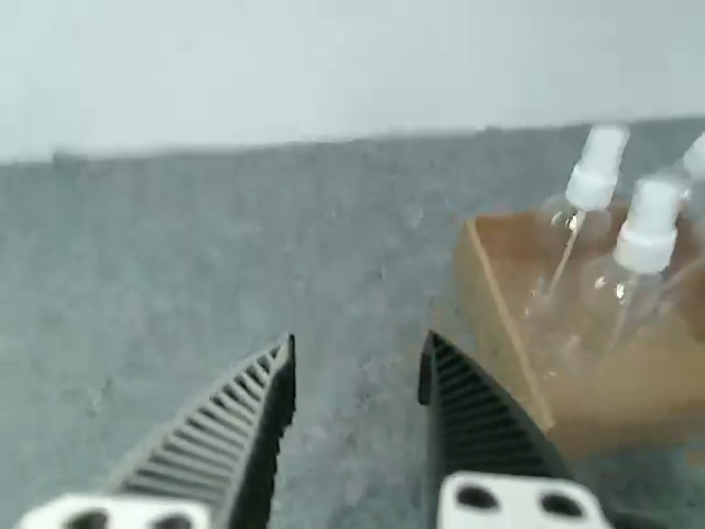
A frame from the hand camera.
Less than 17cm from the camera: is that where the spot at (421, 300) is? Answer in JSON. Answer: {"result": false}
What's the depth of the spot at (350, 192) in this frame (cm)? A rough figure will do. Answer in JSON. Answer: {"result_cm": 48}
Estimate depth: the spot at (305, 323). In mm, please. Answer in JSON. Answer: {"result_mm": 369}
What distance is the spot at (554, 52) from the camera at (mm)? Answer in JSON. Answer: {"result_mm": 520}
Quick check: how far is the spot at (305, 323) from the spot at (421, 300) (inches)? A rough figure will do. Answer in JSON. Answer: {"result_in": 4}
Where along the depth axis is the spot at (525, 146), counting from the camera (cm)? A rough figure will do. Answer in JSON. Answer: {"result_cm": 52}
